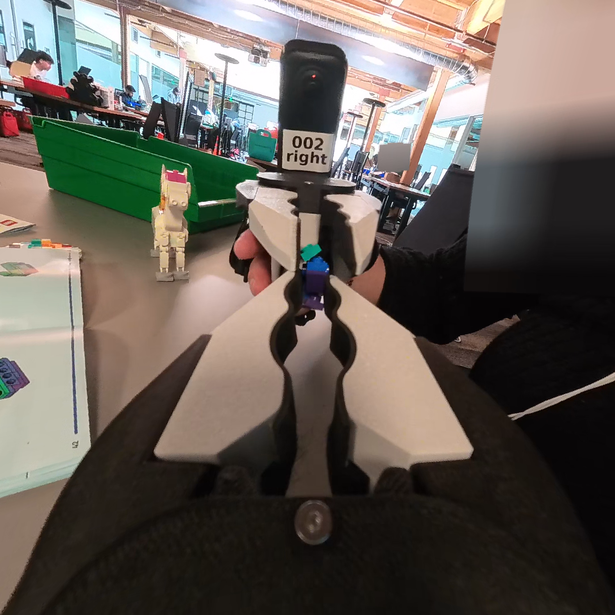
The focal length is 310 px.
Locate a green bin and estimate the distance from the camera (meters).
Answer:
(125, 168), 0.463 meters

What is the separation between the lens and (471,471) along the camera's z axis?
6.0 centimetres

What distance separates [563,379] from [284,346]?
20.8 cm

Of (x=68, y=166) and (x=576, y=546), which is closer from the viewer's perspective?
(x=576, y=546)

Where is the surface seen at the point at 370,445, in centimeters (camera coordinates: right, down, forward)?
(1.4, 3.0, 6.8)

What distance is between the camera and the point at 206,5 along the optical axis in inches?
191.39

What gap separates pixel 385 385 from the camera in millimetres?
78

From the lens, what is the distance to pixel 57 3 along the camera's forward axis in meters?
5.052

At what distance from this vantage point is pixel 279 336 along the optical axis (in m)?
0.097

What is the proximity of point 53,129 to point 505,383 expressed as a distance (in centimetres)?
65.3

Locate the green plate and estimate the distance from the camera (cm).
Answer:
[310, 251], 13.1 cm

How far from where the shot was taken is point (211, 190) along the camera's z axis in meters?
0.648

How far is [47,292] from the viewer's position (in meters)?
0.242

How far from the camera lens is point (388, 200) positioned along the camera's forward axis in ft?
14.409

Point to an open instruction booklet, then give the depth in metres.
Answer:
(11, 358), 0.187 metres

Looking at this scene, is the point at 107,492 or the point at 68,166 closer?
the point at 107,492

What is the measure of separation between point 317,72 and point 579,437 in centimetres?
27.9

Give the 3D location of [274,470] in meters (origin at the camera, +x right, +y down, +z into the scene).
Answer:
(-0.018, 0.091, 0.176)

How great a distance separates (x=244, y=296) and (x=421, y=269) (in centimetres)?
20.9

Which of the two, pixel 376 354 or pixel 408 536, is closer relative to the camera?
pixel 408 536
